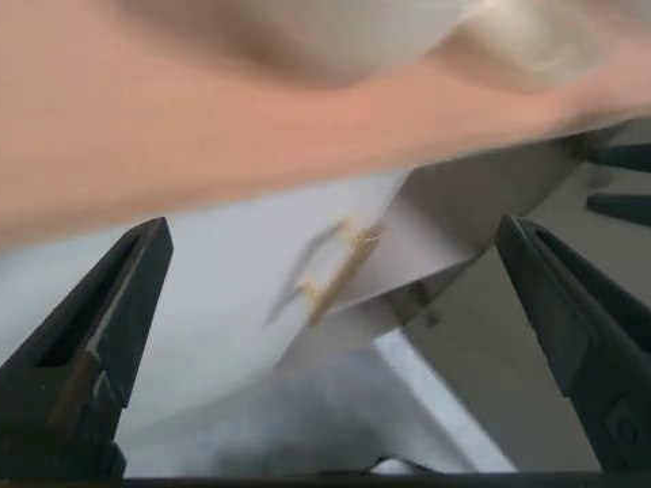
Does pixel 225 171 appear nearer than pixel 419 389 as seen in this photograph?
Yes

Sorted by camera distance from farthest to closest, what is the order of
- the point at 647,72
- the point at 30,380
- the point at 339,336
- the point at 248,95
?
1. the point at 339,336
2. the point at 647,72
3. the point at 248,95
4. the point at 30,380

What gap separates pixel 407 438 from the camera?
0.980 metres

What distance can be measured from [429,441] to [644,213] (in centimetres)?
82.2

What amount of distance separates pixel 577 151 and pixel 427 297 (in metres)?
0.404

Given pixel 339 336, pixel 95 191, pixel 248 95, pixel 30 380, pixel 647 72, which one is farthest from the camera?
pixel 339 336

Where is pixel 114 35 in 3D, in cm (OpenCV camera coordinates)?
(-11.2, -11.1, 22.8)

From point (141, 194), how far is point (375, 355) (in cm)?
94.2

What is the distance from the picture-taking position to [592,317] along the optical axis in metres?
0.094

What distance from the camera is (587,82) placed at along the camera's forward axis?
0.407 meters

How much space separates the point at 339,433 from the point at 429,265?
435 millimetres

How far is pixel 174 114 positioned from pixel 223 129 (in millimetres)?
23

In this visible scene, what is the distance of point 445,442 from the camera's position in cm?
101.6

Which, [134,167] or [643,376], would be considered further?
[134,167]

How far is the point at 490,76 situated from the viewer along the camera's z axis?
342mm

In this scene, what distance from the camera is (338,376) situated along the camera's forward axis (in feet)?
3.223

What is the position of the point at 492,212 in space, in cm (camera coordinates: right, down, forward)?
(27.0, -5.2, 72.9)

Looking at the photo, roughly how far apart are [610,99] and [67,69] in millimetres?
422

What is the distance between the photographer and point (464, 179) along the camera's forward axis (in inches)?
29.76

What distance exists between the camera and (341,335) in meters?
0.915

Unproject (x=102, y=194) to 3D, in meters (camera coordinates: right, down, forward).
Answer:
(-0.084, -0.019, 0.161)

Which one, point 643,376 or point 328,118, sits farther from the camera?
point 328,118

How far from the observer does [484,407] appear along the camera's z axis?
2.883ft
